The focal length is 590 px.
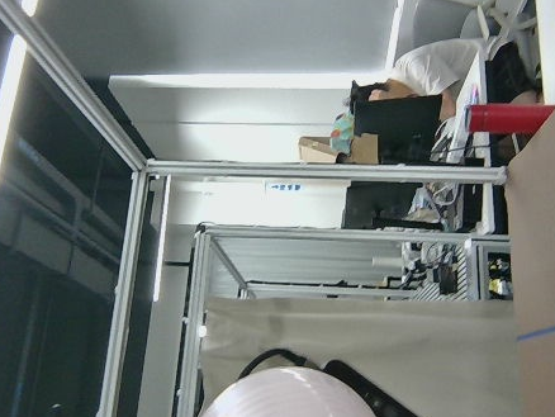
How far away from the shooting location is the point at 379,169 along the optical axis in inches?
57.08

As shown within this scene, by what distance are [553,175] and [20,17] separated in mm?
981

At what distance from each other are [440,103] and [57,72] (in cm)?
153.1

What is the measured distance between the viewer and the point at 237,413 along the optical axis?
0.525 feet

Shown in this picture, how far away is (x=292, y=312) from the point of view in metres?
1.986

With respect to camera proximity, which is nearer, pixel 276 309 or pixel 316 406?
pixel 316 406

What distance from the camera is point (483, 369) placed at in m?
1.861

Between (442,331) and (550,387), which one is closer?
(550,387)

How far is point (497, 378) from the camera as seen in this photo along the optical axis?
72.78 inches

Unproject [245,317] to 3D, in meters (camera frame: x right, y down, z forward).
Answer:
(-0.110, 0.370, 1.994)

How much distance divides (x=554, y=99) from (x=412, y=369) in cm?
94.3

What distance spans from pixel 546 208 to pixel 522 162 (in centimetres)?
18.9

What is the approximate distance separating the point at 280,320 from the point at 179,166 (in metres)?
0.721

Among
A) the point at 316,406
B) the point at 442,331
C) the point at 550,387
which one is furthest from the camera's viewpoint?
the point at 442,331

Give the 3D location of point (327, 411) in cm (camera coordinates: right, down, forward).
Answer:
(1.3, 5.3, 15.3)

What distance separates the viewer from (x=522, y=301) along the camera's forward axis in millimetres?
1293

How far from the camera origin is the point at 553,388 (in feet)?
3.623

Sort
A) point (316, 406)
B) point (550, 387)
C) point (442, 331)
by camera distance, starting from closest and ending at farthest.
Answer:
point (316, 406) → point (550, 387) → point (442, 331)

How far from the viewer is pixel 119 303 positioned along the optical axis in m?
1.400

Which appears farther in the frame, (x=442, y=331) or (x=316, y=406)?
(x=442, y=331)

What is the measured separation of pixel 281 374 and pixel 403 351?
5.987ft

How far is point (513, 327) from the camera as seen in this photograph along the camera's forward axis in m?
1.890

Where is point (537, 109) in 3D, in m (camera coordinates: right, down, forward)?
(0.572, -0.218, 1.290)
